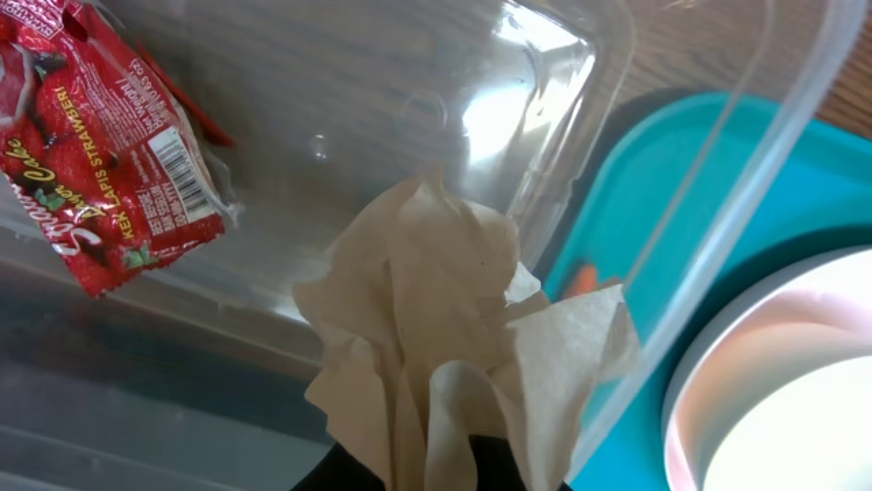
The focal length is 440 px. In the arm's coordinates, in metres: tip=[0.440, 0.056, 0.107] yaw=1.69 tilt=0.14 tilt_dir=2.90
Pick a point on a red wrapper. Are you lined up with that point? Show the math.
Red wrapper: at (101, 164)
Spot straight below the gripper: (423, 244)
Offset right in the picture ≈ -0.117 m
Offset up in the picture ≈ 0.038 m
Picture right, in the arm's axes = (cos(yaw), sin(yaw)) = (cos(1.69), sin(1.69)) = (-0.119, 0.993)
Picture up, in the arm's axes = (-sin(yaw), cos(yaw)) = (-0.993, -0.119)
Move = offset right * picture right + offset up * picture up = -0.117 * (-0.119, 0.993) + 0.038 * (-0.993, -0.119) = (-0.024, -0.121) m
Goal = tip + move = (0.440, 0.056) + (-0.024, -0.121) = (0.416, -0.065) m
Length of the move = sqrt((-0.024)^2 + (-0.121)^2) = 0.123 m
Lined up (within 0.02 m)? 0.123 >= 0.02, so no
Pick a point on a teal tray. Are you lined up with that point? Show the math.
Teal tray: at (812, 217)
Spot straight below the gripper: (423, 244)
Offset right in the picture ≈ 0.179 m
Offset up in the picture ≈ 0.013 m
Picture right, in the arm's axes = (cos(yaw), sin(yaw)) = (cos(1.69), sin(1.69)) = (-0.119, 0.993)
Picture up, in the arm's axes = (-sin(yaw), cos(yaw)) = (-0.993, -0.119)
Move = offset right * picture right + offset up * picture up = 0.179 * (-0.119, 0.993) + 0.013 * (-0.993, -0.119) = (-0.034, 0.176) m
Goal = tip + move = (0.440, 0.056) + (-0.034, 0.176) = (0.406, 0.232) m
Length of the move = sqrt((-0.034)^2 + 0.176^2) = 0.179 m
Lined up (within 0.02 m)? 0.179 >= 0.02, so no
